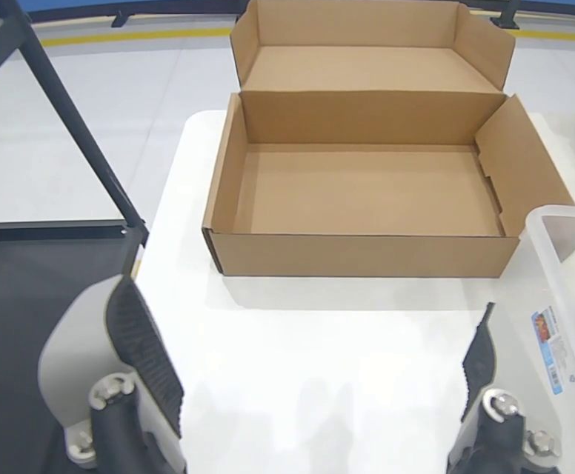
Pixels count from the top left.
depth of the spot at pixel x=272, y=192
16.1 in from the camera.

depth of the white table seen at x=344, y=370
10.9 in from the camera.

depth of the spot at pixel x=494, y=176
15.9 in from the camera.

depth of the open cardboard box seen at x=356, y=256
12.0 in from the camera.

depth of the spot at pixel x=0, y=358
19.4 in from the camera.

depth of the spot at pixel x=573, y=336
8.0 in from the camera.

